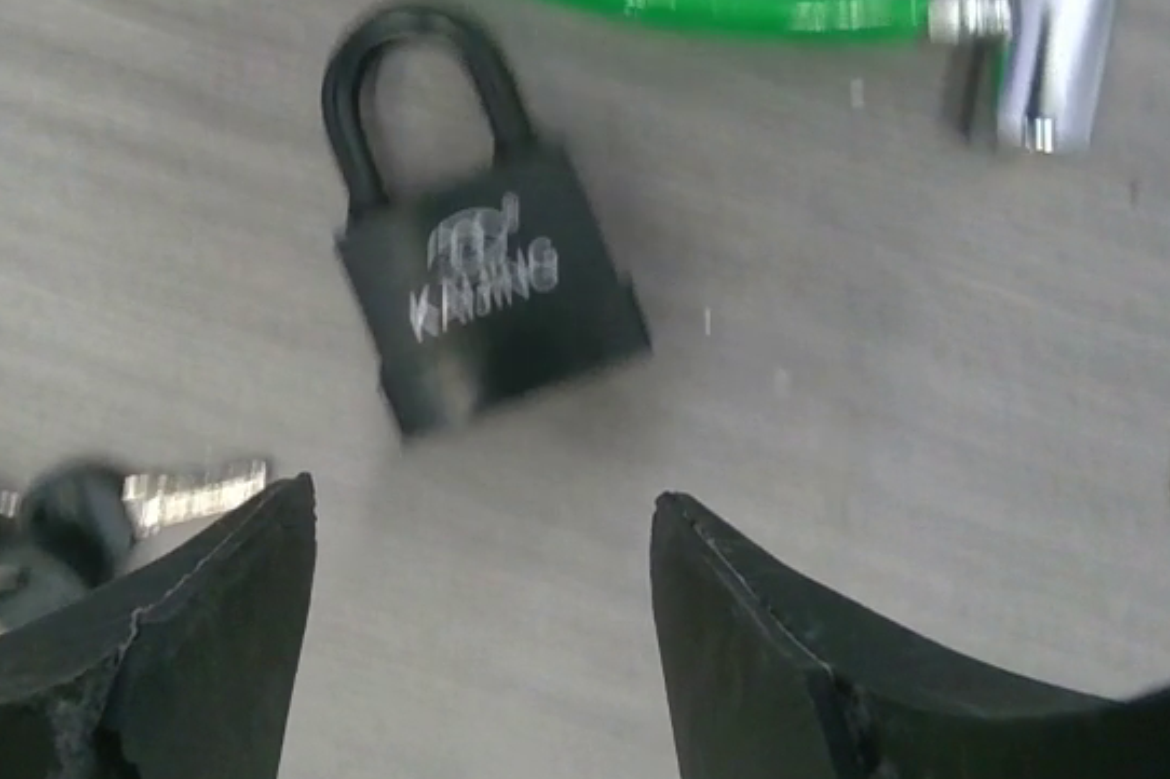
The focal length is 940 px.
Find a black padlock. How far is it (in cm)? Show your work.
Pixel: (495, 294)
Opposite edges: (383, 9), (527, 390)
Size in the image = sqrt((527 - 383)^2 + (390 - 9)^2) = 407 px
True size: about 8.9 cm
Depth = focal length * true size / size in the image = 940 * 8.9 / 407 = 20.6 cm
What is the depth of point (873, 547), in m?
0.215
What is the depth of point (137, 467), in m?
0.232
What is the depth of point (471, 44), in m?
0.199
